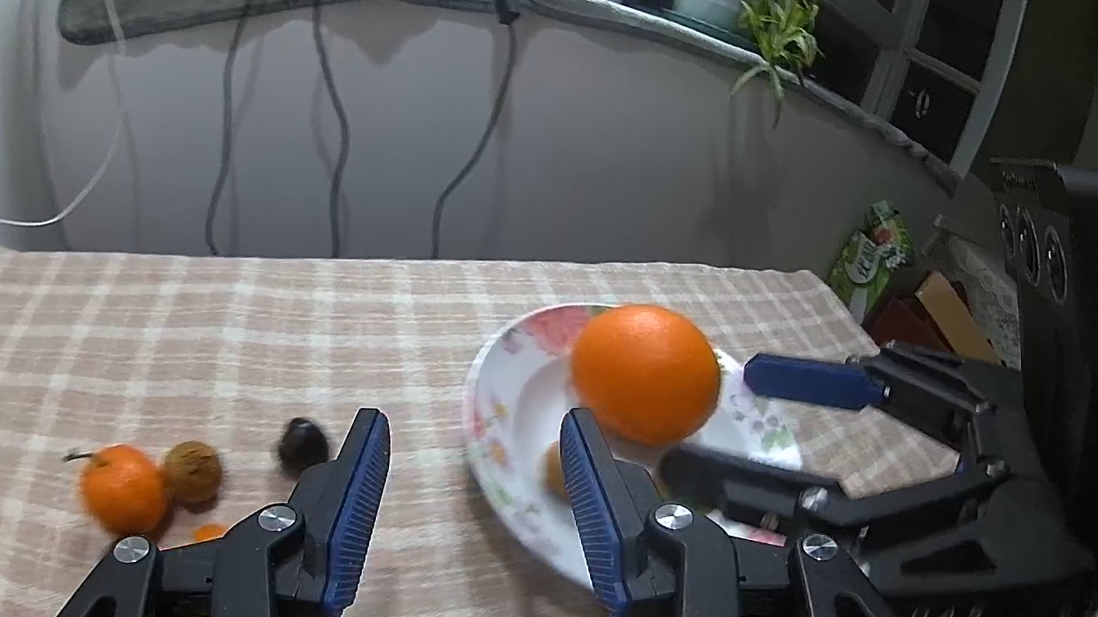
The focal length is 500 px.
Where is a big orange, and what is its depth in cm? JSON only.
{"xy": [647, 371], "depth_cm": 21.2}
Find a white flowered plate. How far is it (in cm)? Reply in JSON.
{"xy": [519, 397], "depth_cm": 23.5}
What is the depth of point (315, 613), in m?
0.064
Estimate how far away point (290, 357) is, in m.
0.250
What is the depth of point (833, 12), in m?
1.221
